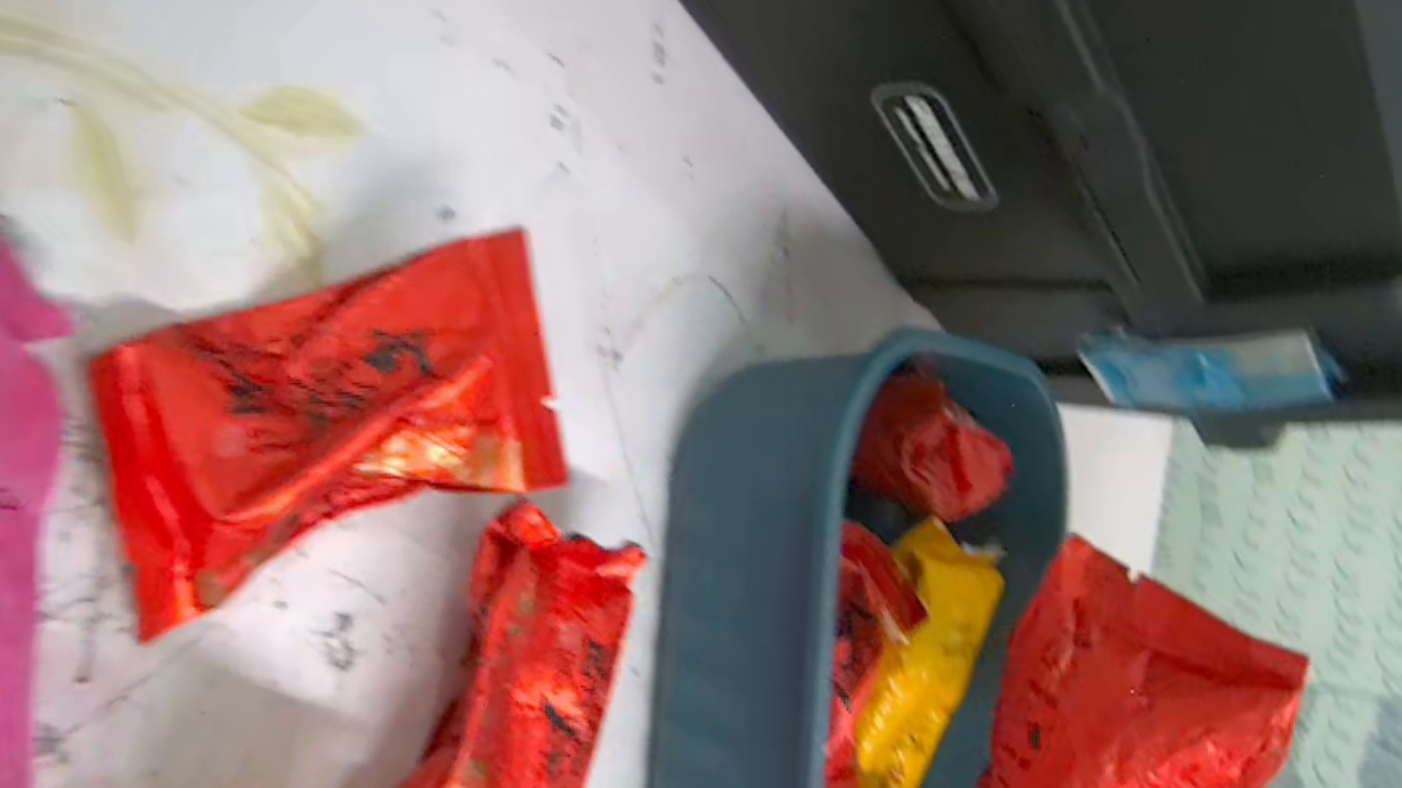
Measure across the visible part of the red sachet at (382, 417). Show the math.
True size ≈ 8.9 cm
Edges: (115, 496), (547, 369)
Apparent size = √((547 - 115)² + (496 - 369)²) = 450 px
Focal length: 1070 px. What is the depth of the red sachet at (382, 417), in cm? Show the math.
Depth = focal length × true size / apparent size = 1070 × 8.9 / 450 = 21.2 cm
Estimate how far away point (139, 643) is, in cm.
20.9
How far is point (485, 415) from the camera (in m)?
0.232
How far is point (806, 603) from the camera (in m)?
0.283
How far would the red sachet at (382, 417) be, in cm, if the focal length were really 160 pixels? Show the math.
Depth = focal length × true size / apparent size = 160 × 8.9 / 450 = 3.2 cm
